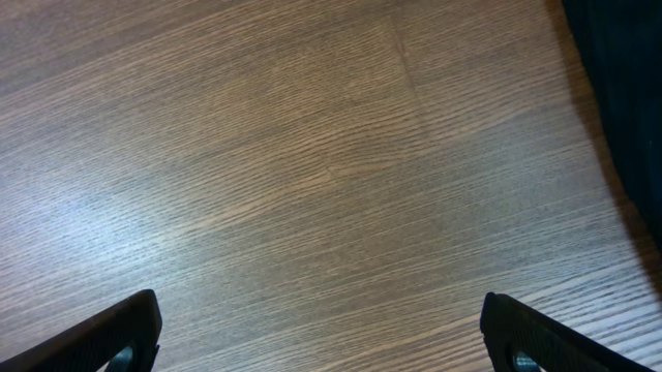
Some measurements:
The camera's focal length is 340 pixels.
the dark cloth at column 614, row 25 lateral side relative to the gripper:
right
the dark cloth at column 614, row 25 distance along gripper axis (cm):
17
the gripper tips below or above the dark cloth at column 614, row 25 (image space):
below
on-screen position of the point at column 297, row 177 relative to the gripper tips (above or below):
above
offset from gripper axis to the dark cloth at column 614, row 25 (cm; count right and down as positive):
[19, -8]
